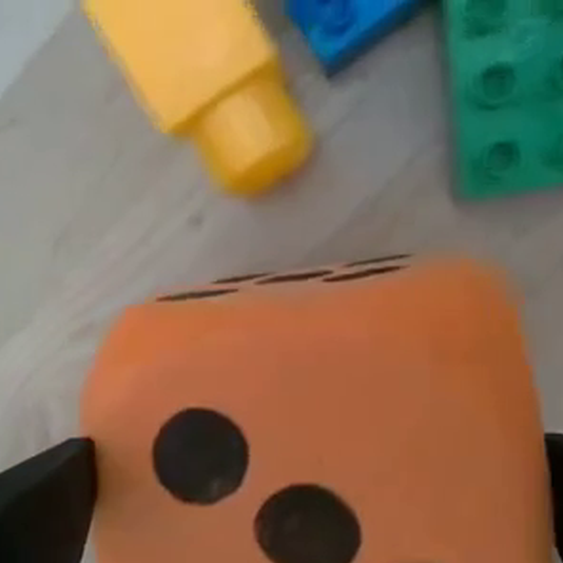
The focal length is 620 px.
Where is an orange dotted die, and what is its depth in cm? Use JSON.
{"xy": [316, 497], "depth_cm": 10.0}
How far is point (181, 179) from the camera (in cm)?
17.3
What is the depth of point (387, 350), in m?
0.095
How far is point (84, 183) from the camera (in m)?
0.178
